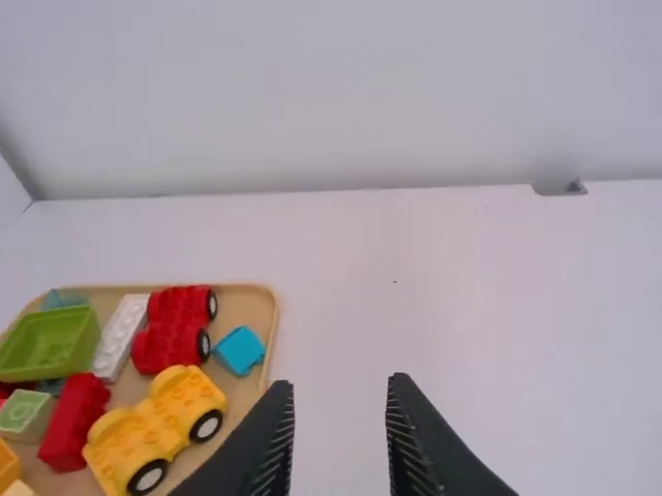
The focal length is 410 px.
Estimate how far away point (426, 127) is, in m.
0.530
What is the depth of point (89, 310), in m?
0.359
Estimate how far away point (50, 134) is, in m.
0.552
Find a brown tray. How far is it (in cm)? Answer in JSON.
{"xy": [248, 305], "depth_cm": 41.0}
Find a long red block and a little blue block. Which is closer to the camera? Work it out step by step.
Long red block: at (74, 424), depth ≈ 29.3 cm
Little blue block: at (240, 350), depth ≈ 34.3 cm
Compare the depths: 29.3 < 34.3
Closer: long red block
